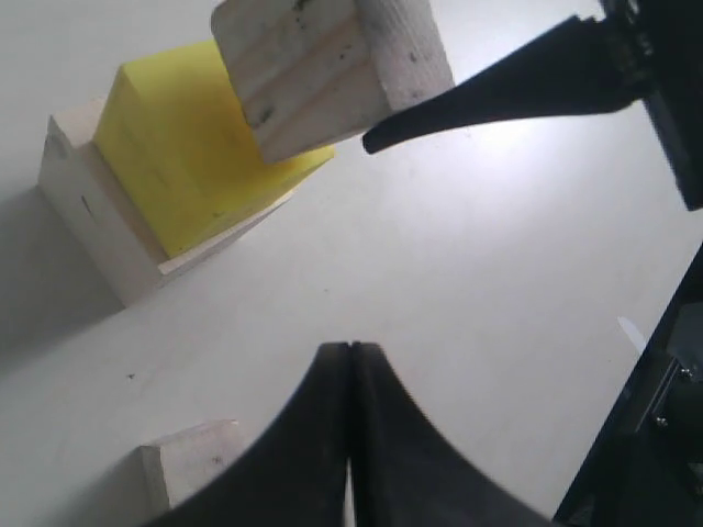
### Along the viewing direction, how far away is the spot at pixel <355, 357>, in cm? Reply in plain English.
About 10.6 cm.

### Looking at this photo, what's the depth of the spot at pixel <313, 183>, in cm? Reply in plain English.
I'd estimate 38.2 cm.

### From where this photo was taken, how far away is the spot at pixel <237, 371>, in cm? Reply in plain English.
It's about 31.4 cm away.

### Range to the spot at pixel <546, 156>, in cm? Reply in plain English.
Estimated at 54.4 cm.

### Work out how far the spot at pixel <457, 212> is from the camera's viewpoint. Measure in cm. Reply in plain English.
Maybe 45.2 cm.

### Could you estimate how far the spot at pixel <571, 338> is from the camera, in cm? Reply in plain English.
Around 48.3 cm.

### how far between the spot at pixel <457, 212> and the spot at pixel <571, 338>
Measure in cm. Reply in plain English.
Somewhere around 15.7 cm.

